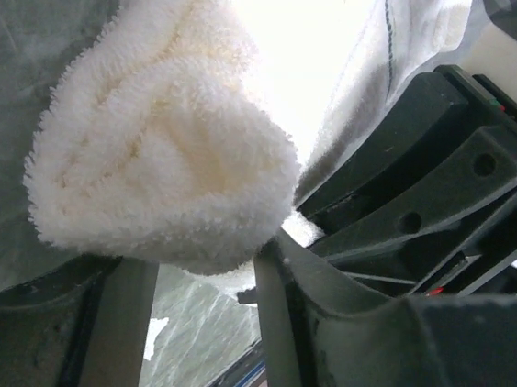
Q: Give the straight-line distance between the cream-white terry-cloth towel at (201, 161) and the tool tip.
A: 5.7 centimeters.
